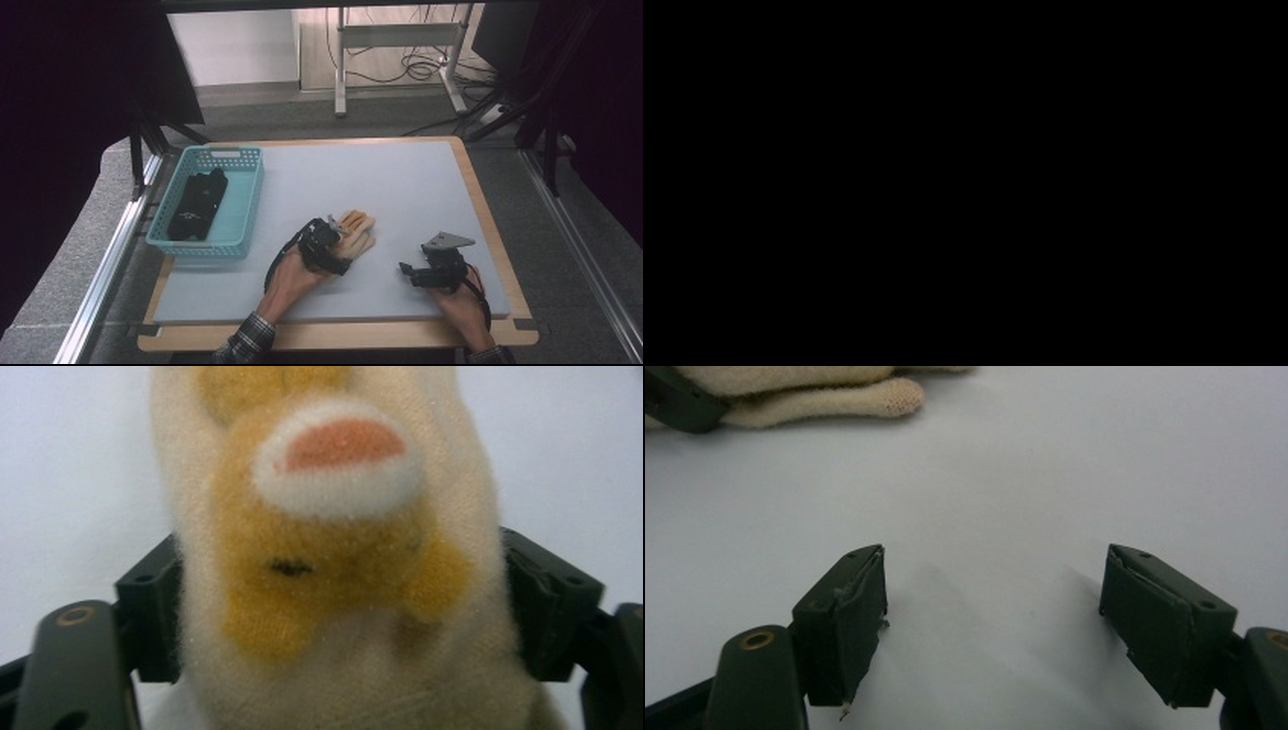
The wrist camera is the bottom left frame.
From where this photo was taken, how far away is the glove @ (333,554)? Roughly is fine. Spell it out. seven centimetres
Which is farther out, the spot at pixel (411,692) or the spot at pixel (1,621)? the spot at pixel (1,621)
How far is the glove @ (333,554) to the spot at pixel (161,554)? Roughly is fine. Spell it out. four centimetres
